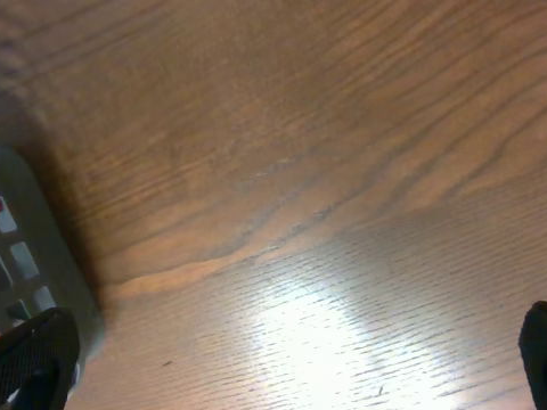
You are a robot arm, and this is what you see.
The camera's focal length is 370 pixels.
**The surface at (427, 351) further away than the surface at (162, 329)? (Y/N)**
N

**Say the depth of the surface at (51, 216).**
approx. 12.5 inches

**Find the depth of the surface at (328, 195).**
approx. 10.4 inches

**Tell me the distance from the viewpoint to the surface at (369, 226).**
approx. 10.3 inches

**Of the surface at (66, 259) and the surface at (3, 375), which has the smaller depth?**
the surface at (3, 375)

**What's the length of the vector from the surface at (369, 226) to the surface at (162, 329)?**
approx. 7.8 inches

